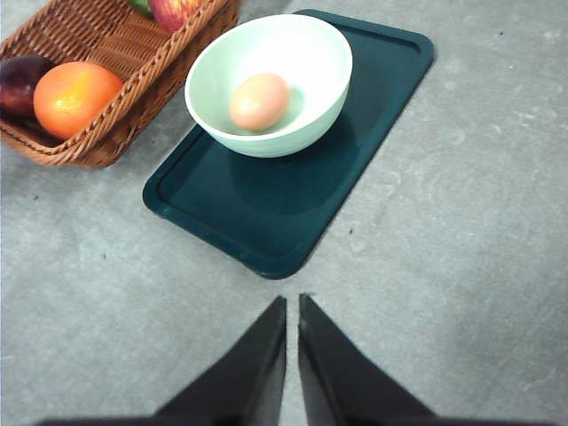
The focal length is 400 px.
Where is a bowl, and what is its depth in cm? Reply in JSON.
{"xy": [300, 48], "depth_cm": 34.9}
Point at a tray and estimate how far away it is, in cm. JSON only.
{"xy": [263, 210], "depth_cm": 32.2}
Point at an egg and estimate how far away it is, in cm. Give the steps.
Pixel: (261, 99)
Edge pixels: (237, 125), (282, 79)
Apparent span = √((282 − 237)² + (125 − 79)²) = 64 px
Real span ≈ 5.5 cm
Distance = focal length × real span / apparent span = 400 × 5.5 / 64 = 34.4 cm
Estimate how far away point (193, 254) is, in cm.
32.0
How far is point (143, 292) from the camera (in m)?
0.31
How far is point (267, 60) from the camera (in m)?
0.36
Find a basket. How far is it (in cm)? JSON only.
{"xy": [101, 31], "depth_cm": 47.4}
